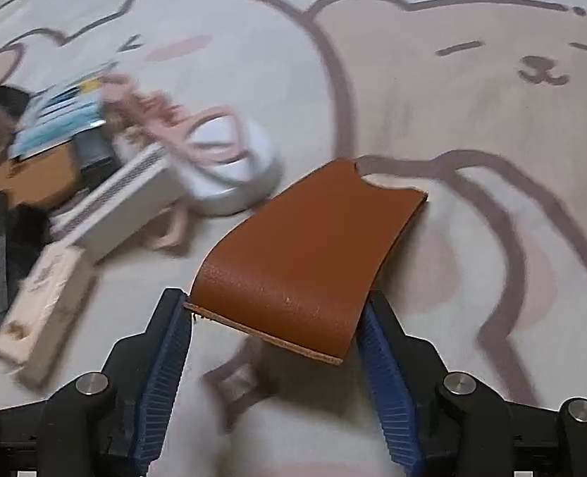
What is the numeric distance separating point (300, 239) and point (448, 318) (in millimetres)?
68

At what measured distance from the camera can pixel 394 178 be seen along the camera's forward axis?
19.4cm

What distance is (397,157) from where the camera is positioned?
0.201 meters

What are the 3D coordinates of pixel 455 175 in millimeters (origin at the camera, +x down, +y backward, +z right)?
(-28, -190, 75)

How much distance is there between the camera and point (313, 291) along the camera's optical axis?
0.115 m

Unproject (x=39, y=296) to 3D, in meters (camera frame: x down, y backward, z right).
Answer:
(0.026, -0.154, -0.102)

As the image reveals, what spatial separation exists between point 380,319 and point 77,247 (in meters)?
0.134

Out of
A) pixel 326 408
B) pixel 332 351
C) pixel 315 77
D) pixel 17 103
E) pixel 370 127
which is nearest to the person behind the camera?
pixel 332 351

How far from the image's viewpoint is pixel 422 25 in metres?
0.265

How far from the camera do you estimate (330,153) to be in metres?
0.208

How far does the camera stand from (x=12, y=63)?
1.115 feet

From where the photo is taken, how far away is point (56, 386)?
15.2cm

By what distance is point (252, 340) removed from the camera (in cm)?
15.8

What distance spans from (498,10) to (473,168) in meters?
0.168

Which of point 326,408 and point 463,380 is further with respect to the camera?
point 326,408

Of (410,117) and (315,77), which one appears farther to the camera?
(315,77)

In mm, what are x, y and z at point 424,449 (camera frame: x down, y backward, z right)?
(37, -68, 23)

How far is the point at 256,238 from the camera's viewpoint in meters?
0.125

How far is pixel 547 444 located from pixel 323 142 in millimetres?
174

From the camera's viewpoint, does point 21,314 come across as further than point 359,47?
No

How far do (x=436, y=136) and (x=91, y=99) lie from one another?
202 mm

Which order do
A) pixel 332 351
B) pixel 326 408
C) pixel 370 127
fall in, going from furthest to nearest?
pixel 370 127, pixel 326 408, pixel 332 351

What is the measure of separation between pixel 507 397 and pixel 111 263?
0.557 ft
